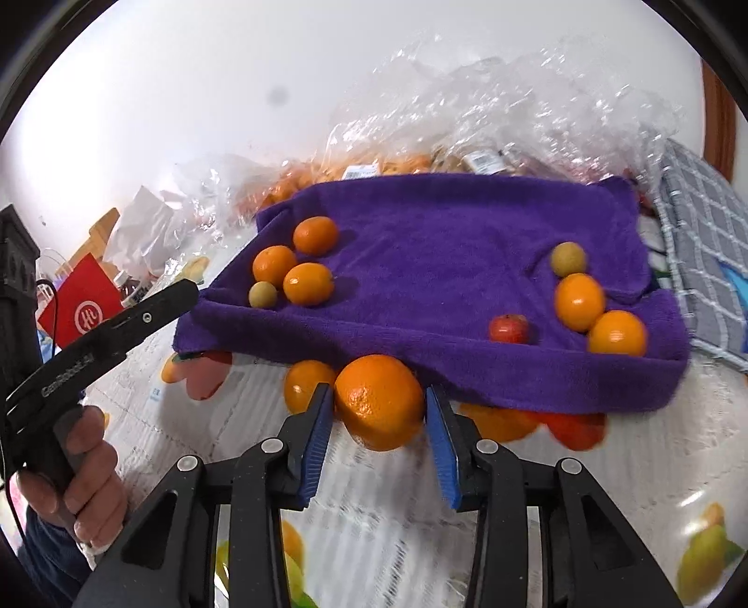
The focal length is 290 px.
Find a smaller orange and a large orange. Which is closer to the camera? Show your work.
Smaller orange: pixel (305, 384), depth ≈ 13.9 cm
Large orange: pixel (380, 401), depth ≈ 10.8 cm
Depths: 10.8 < 13.9
Closer: large orange
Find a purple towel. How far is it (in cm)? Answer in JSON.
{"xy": [440, 262], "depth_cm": 21.5}
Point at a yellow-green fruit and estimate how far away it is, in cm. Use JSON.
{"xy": [567, 258], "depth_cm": 16.3}
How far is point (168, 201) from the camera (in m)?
0.560
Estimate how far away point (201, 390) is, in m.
0.183
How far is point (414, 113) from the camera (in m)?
0.316
